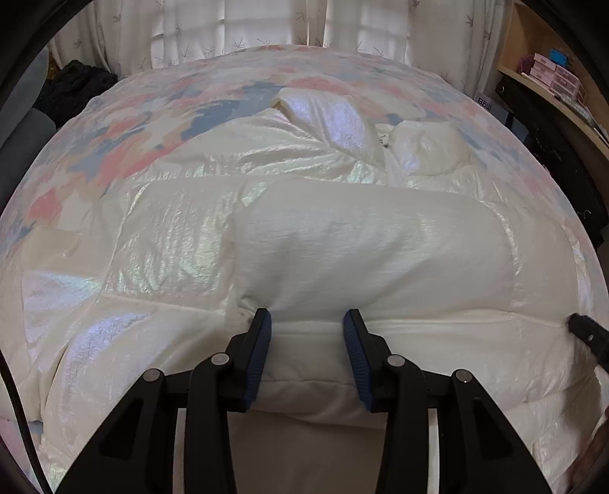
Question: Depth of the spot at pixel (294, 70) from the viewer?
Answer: around 42.4 cm

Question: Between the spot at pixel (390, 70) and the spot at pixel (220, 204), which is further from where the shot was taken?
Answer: the spot at pixel (390, 70)

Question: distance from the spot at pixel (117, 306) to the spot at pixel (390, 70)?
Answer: around 87.2 cm

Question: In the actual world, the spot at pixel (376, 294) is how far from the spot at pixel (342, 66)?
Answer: around 68.7 cm

